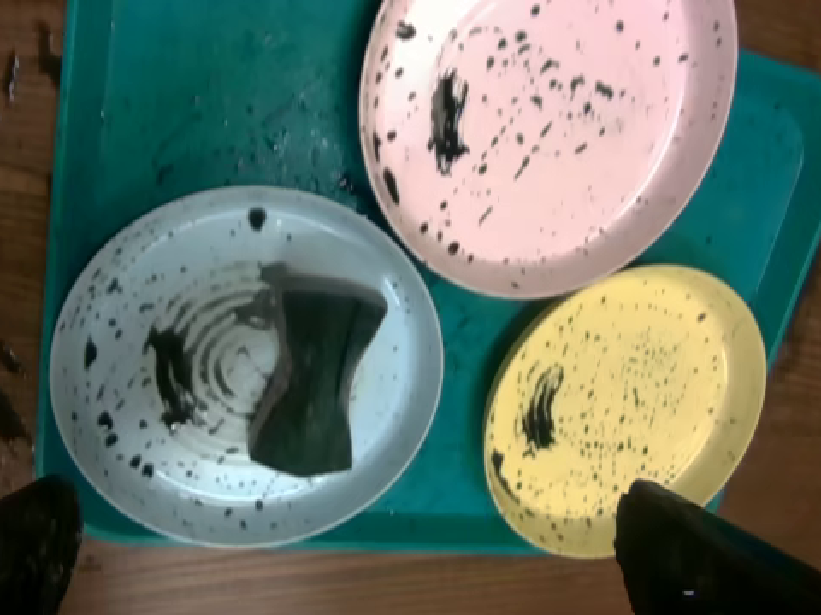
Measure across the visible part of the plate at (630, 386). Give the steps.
True size ≈ 18.7 cm
Edges: (487, 482), (760, 333)
Apparent size = sqrt((760 - 487)^2 + (482 - 333)^2) = 311 px
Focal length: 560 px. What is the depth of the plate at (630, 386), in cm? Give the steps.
Distance from the camera = focal length * true size / apparent size = 560 * 18.7 / 311 = 33.7 cm
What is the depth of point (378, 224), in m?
0.277
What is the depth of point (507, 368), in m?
0.297
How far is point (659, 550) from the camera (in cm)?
8.2
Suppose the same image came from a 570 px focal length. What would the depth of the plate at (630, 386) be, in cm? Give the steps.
Distance from the camera = focal length * true size / apparent size = 570 * 18.7 / 311 = 34.3 cm
